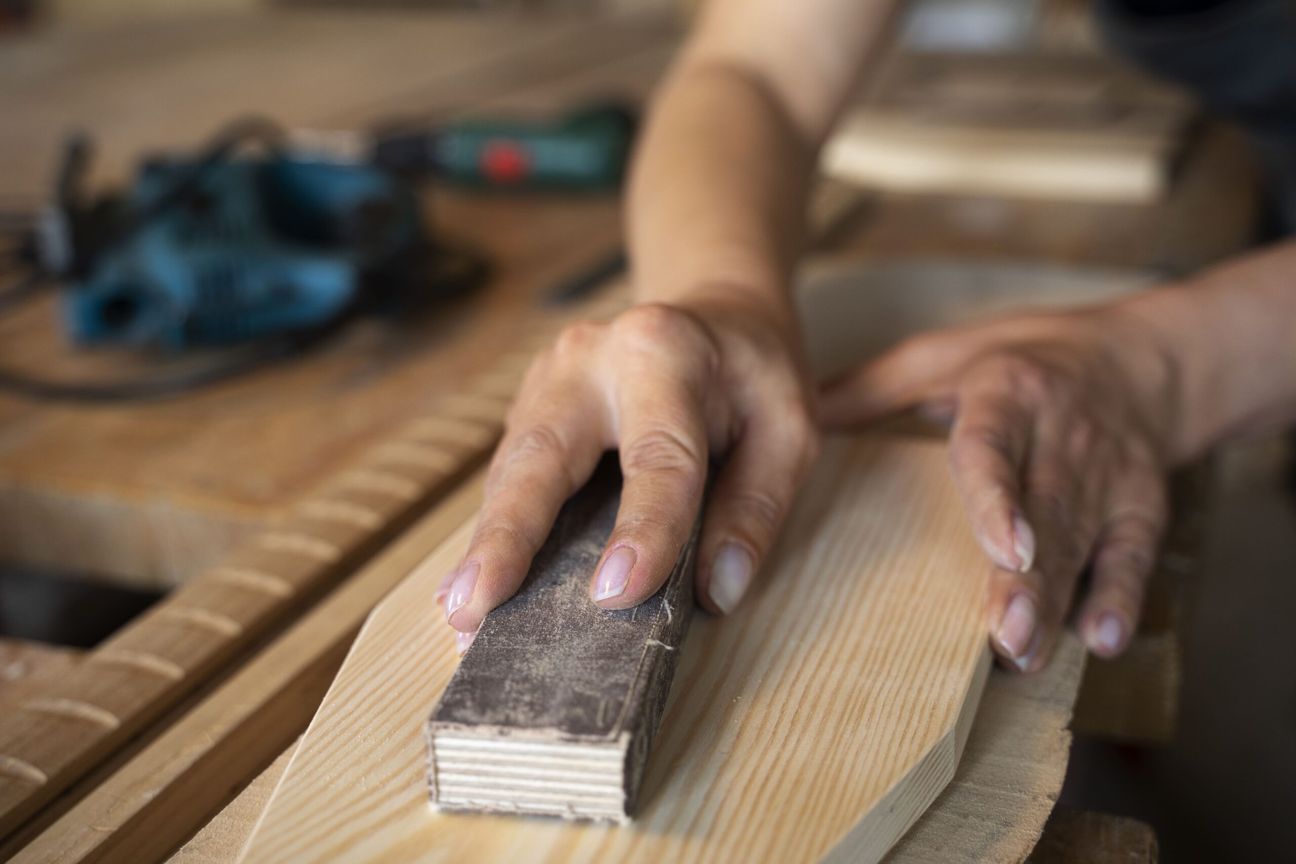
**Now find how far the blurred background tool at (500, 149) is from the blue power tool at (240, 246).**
30.1 centimeters

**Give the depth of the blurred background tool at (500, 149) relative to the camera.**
116.7 centimeters

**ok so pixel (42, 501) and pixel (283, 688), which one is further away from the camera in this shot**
pixel (42, 501)

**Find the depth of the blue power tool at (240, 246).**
90.9 centimeters

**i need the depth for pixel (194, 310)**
90.1 centimeters

